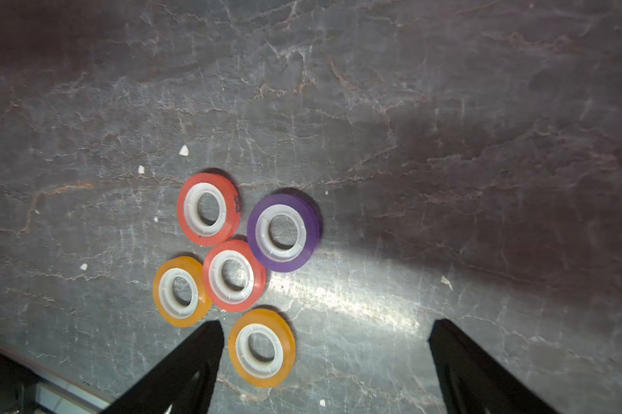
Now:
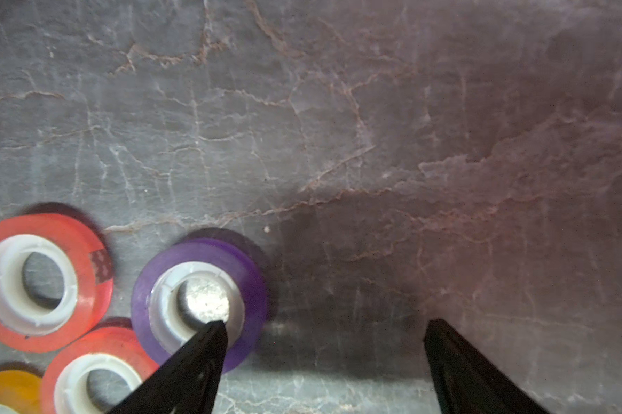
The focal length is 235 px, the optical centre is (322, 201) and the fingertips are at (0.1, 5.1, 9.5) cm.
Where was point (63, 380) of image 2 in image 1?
[213, 263]
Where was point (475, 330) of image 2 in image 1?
[460, 275]
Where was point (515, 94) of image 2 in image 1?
[501, 114]
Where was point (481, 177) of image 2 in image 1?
[471, 170]
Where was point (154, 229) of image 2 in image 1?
[264, 187]
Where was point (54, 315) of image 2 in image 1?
[212, 227]
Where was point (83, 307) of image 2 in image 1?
[226, 225]
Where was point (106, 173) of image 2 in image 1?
[243, 154]
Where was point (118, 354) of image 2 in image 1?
[241, 253]
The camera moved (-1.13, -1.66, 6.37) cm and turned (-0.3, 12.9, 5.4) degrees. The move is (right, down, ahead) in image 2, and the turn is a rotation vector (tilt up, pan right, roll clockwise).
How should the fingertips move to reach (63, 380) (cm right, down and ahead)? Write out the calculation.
Match in image 1: (213, 263)
Lens distortion: small
Without the rotation = (213, 263) rotated by (0.3, -12.9, -5.4) degrees = (148, 285)
Shift in y = 285 − 380 = -95 px
Pixels from centre = 285 − 201 = 84 px
Depth = (focal length × move down − pixels from centre × move ahead) ÷ shift = (235 × (-1.66) − 84 × 6.37) ÷ (-95) = (-390.1 − 535.08) ÷ (-95) = -925.18 ÷ (-95) = 9.7 cm
Right of the camera ≈ -10.8 cm
Down from the camera ≈ 7.0 cm
From the fingertips = (right, down, depth) − fingertips = (-10.8, 7.0, 9.7) − (0.1, 5.1, 9.5) = (-10.9, 1.9, 0.2) cm
Would the fingertips close on that exact spot? no
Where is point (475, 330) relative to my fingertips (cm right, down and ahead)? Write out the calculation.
Match in image 1: (460, 275)
Lens distortion: small
Without the rotation = (460, 275) rotated by (0.3, -12.9, -5.4) degrees = (402, 257)
Shift in x = 402 − 475 = -73 px
Pixels from centre = 402 − 322 = 80 px
Depth = (focal length × move right − pixels from centre × move ahead) ÷ shift = (235 × (-1.13) − 80 × 6.37) ÷ (-73) = (-265.55 − 509.6) ÷ (-73) = -775.15 ÷ (-73) = 10.6 cm
Right of the camera ≈ 6.9 cm
Down from the camera ≈ 5.4 cm
From the fingertips = (right, down, depth) − fingertips = (6.9, 5.4, 10.6) − (0.1, 5.1, 9.5) = (6.8, 0.3, 1.1) cm
Would the fingertips close on that exact spot? no
